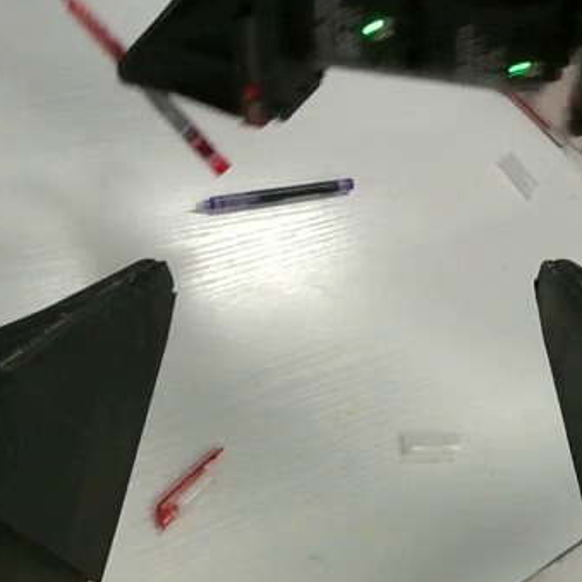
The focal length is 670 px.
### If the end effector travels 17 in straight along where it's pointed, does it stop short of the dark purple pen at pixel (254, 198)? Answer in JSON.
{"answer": false}

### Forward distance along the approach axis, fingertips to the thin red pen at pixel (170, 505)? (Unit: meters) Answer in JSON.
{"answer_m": 0.016}

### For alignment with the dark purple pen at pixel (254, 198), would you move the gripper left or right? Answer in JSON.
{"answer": "left"}

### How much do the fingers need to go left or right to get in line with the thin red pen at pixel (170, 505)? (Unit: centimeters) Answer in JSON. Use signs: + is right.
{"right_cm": -10.6}

